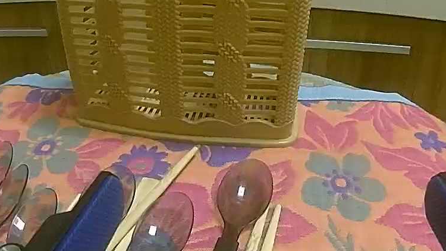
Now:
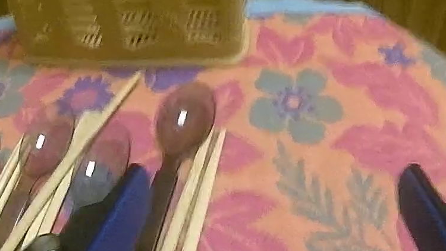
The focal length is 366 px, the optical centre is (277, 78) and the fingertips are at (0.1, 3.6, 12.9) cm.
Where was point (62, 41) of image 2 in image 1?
[119, 108]
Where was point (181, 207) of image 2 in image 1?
out of view
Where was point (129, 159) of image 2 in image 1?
[192, 227]
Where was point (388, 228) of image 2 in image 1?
out of view
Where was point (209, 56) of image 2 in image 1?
[262, 136]
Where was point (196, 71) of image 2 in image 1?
[249, 149]
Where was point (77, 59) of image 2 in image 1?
[130, 128]
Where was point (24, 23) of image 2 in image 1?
[81, 86]
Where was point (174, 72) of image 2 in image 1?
[228, 150]
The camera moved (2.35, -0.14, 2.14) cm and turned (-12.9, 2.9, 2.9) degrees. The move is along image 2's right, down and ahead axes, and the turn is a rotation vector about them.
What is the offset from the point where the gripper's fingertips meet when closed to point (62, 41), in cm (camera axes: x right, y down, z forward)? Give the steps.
Match in image 1: (119, 108)
Lens distortion: too large to triangulate
Depth by eye ≈ 23.5 cm
Right of the camera ≈ -15.8 cm
Down from the camera ≈ -2.7 cm
From the fingertips = (right, down, depth) - fingertips = (-15.8, -2.7, 23.5) - (0.1, 3.6, 12.9) = (-15.9, -6.3, 10.6) cm
If I closed now, would that point be between the fingertips? no
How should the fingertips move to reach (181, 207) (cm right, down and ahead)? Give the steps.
Match in image 1: out of view, so can't triangulate
Depth by eye ≈ 17.0 cm
Right of the camera ≈ -4.8 cm
Down from the camera ≈ 6.4 cm
From the fingertips = (right, down, depth) - fingertips = (-4.8, 6.4, 17.0) - (0.1, 3.6, 12.9) = (-4.9, 2.8, 4.1) cm
If I closed now, would that point be between the fingertips? no
